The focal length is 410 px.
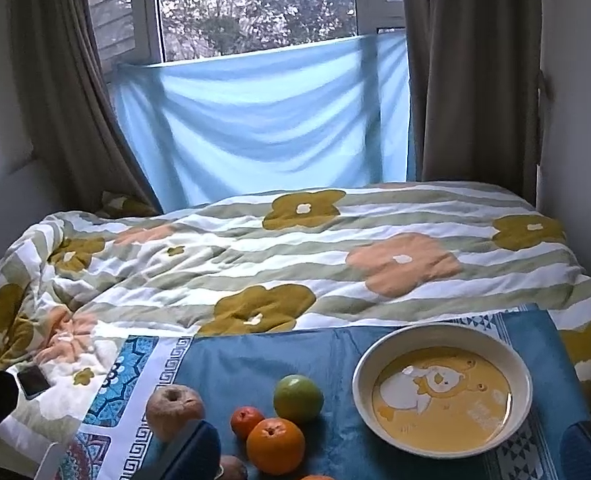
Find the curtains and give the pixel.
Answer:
(56,45)

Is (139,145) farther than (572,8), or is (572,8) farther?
(139,145)

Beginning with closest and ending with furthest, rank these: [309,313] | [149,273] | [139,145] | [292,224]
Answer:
1. [309,313]
2. [149,273]
3. [292,224]
4. [139,145]

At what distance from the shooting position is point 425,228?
3.730 feet

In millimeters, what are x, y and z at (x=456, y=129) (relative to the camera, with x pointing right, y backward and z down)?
(596, -1443, -448)

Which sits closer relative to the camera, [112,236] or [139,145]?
[112,236]

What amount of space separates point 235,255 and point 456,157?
936mm

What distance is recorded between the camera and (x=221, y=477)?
339mm

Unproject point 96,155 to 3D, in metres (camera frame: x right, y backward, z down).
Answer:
(-0.940, -1.703, -0.417)

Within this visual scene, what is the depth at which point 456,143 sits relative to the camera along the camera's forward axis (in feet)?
4.829

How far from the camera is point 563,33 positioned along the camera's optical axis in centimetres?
102.9

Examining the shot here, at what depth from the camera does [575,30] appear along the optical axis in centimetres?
95.3

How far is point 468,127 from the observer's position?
1.428 metres

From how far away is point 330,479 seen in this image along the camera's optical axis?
0.315 m

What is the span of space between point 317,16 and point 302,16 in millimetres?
64

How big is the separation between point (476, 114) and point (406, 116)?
0.309 meters

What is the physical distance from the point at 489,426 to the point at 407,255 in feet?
2.298

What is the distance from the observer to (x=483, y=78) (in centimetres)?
133.3
